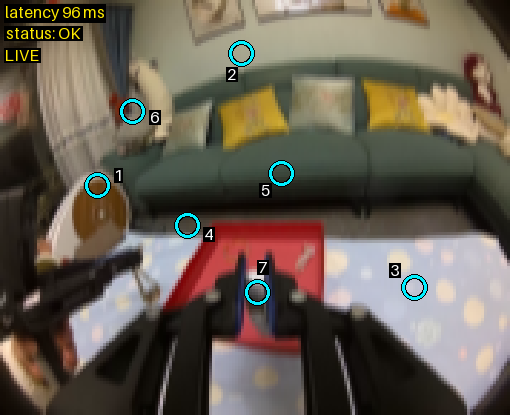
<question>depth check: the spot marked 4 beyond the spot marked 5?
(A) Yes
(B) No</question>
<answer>A</answer>
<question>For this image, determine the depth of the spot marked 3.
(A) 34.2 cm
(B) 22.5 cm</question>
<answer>B</answer>
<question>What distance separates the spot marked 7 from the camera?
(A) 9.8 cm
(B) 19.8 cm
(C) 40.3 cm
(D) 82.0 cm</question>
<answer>A</answer>
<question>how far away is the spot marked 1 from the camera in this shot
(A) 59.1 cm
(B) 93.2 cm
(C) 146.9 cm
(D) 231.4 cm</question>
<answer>B</answer>
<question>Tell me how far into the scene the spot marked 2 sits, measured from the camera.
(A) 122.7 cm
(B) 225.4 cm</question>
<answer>A</answer>
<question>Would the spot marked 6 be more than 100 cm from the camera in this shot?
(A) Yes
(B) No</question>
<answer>A</answer>
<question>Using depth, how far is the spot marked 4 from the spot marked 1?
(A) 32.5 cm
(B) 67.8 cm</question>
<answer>B</answer>
